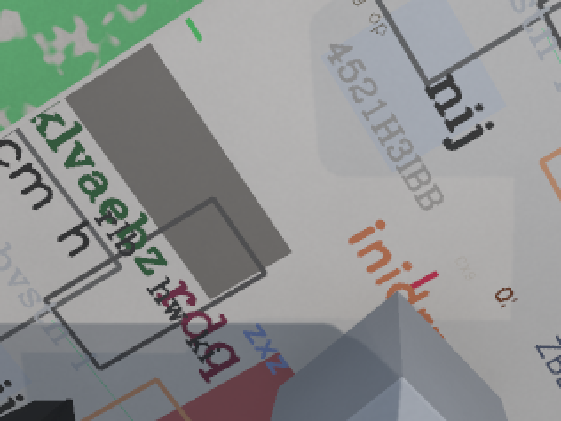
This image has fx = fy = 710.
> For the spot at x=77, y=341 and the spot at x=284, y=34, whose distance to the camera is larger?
the spot at x=77, y=341
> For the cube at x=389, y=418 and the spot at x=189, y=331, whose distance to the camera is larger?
the spot at x=189, y=331
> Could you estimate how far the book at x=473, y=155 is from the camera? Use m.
0.107m
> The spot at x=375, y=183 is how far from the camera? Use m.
0.111m
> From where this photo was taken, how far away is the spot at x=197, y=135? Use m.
0.112m
